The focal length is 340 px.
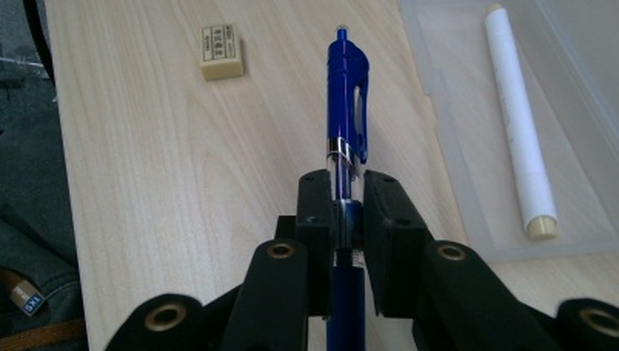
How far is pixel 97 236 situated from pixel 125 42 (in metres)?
0.13

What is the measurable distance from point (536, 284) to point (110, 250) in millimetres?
187

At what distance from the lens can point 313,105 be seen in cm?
18.5

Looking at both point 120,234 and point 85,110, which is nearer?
point 120,234

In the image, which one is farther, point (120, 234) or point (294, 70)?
point (294, 70)

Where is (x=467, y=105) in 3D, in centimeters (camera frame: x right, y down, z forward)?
(8.7, -3.9, 18.3)

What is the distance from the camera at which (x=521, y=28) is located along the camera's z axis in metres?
0.21

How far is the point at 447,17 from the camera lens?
21.5 centimetres

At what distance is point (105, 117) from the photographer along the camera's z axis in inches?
7.22

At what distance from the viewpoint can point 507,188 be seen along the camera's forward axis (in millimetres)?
160

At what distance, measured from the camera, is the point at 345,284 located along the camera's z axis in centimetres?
8.4

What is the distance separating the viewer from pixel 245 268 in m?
0.15

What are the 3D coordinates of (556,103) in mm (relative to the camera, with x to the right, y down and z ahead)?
(137, -40, 182)

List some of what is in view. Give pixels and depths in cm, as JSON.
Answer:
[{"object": "pen", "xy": [345, 119], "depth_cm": 9.6}]

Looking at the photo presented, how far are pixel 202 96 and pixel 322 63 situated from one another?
2.85 inches

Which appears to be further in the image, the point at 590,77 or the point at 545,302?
the point at 590,77

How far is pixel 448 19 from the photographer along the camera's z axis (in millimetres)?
215

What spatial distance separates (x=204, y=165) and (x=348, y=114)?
98mm
